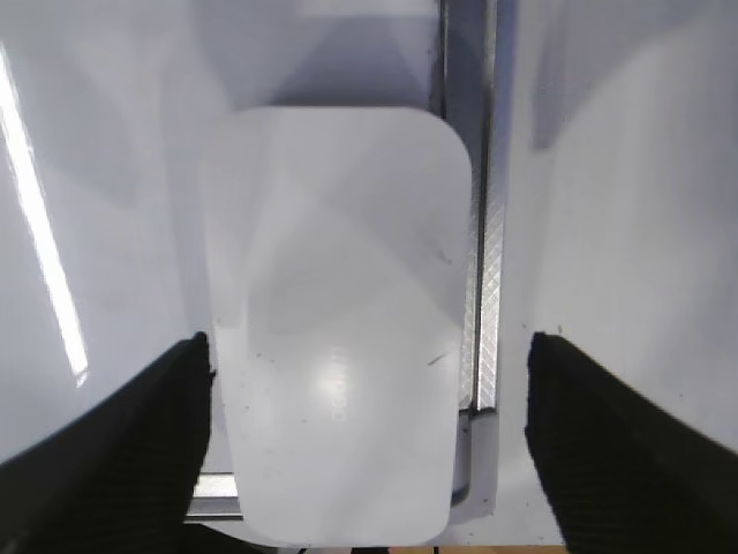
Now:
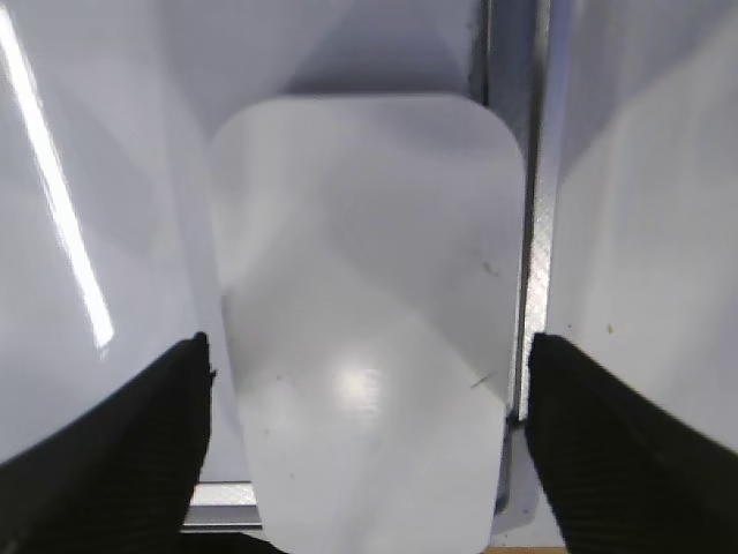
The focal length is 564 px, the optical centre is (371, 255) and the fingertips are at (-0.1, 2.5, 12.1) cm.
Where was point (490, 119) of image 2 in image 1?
[447, 132]
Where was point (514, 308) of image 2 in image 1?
[466, 298]
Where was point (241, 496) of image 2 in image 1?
[221, 488]
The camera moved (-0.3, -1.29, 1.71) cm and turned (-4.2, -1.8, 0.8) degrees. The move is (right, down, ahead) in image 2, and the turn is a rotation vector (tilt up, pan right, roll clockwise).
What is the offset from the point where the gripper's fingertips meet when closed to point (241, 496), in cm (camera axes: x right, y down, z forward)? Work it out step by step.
Same point in image 1: (221, 488)
Lens distortion: small
Without the rotation = (221, 488) rotated by (4.2, 1.8, -0.8) degrees = (246, 441)
Parallax in y = 441 - 496 = -55 px
Pixels from centre = 441 - 255 = 186 px
Depth = (focal length * move down - pixels from centre * move ahead) / parallax = (564 * (-1.29) - 186 * 1.71) / (-55) = (-727.56 - 318.06) / (-55) = -1045.62 / (-55) = 19.0 cm
Right of the camera = (x - centre x) * depth / focal length = (241 - 371) * 19.0 / 564 = -4.4 cm
Down from the camera = (y - centre y) * depth / focal length = (496 - 255) * 19.0 / 564 = 8.1 cm
From the fingertips = (right, down, depth) - fingertips = (-4.4, 8.1, 19.0) - (-0.1, 2.5, 12.1) = (-4.3, 5.6, 6.9) cm
Between the fingers? no
